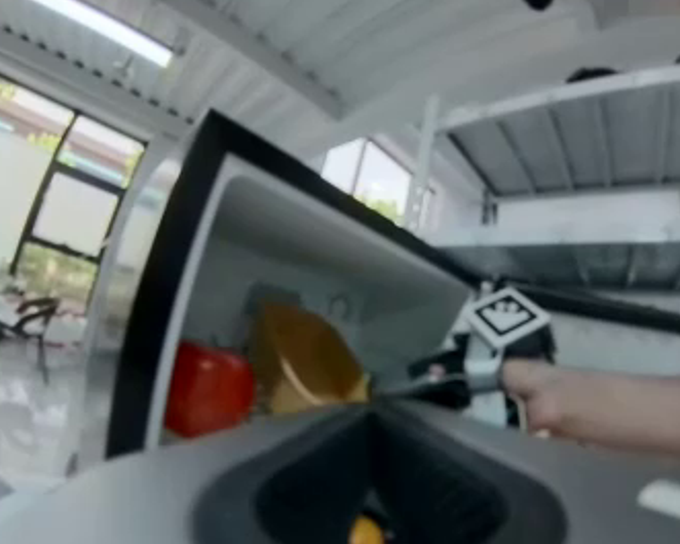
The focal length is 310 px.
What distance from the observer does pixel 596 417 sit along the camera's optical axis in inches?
7.73

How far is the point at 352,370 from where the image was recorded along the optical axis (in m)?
0.354

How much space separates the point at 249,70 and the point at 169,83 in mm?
978

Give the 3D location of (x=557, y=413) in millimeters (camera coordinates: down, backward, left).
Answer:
(122, -212, -177)

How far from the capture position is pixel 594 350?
0.364 m

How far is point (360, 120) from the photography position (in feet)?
7.331

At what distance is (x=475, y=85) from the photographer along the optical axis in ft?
5.009

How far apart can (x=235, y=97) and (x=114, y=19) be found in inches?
51.80

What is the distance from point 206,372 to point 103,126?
12.612 ft

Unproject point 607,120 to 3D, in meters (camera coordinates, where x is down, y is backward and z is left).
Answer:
(-0.444, -0.666, -0.791)

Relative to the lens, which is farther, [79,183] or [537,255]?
[79,183]

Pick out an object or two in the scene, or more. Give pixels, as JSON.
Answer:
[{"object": "container", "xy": [303, 362]}]

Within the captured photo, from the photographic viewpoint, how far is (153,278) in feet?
0.514

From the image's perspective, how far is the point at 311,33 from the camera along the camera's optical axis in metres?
1.738

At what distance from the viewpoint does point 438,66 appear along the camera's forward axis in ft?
5.657

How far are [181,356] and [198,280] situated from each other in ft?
0.568

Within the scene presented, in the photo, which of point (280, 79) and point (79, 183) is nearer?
point (280, 79)

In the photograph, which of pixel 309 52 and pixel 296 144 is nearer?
pixel 309 52
